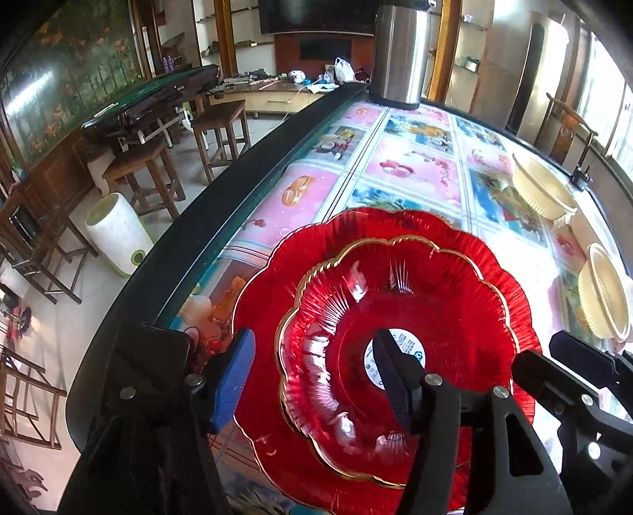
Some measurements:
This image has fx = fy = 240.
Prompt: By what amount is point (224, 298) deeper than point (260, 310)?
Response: 3.8 cm.

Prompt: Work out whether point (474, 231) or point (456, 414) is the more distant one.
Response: Point (474, 231).

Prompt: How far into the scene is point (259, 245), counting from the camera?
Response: 20.7 cm.

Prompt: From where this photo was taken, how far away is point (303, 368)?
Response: 14.3 cm.

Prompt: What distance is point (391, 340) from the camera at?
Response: 10.5 cm.

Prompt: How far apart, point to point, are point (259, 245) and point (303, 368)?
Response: 11.1 cm.

